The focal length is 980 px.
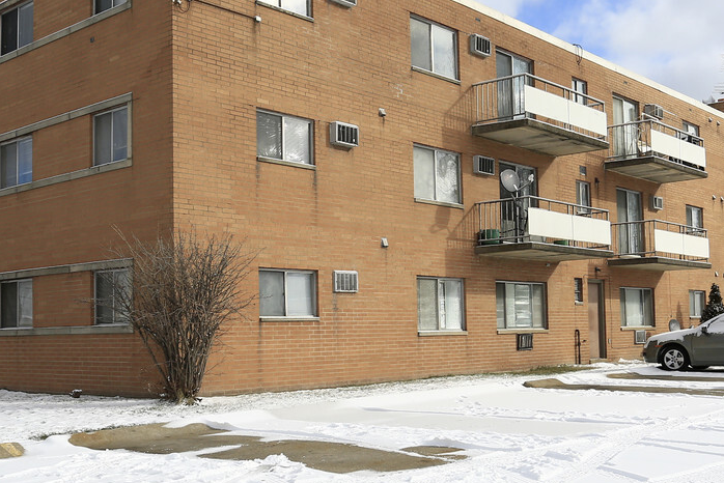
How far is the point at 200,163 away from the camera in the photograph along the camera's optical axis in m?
17.1

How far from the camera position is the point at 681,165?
29913mm

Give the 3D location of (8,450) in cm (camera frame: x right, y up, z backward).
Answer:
(-383, -226, -1085)

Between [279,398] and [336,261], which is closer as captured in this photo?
[279,398]

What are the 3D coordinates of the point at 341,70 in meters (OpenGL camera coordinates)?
(-0.42, 3.52, -20.09)

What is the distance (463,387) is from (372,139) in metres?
5.56

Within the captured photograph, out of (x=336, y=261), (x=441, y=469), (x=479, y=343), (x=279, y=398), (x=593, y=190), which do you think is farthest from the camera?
(x=593, y=190)

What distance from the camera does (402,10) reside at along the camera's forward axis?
71.9 feet

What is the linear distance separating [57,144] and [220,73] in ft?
13.6

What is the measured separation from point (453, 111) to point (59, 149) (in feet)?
29.7

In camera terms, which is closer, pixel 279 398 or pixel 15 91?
pixel 279 398

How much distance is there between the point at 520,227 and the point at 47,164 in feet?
35.1

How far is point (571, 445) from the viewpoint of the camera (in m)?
10.3

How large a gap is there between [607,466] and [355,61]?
13.1 meters

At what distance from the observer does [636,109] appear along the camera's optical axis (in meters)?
31.5

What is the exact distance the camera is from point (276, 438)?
11.5 metres

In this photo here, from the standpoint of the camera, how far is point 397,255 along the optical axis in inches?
833

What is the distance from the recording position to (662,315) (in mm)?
31525

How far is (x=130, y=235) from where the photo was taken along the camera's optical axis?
57.4 ft

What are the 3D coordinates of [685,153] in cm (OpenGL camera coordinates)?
(1013, 275, -3051)

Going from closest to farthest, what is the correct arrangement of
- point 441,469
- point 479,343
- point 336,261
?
1. point 441,469
2. point 336,261
3. point 479,343

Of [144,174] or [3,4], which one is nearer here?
[144,174]

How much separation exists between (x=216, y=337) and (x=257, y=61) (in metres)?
5.25
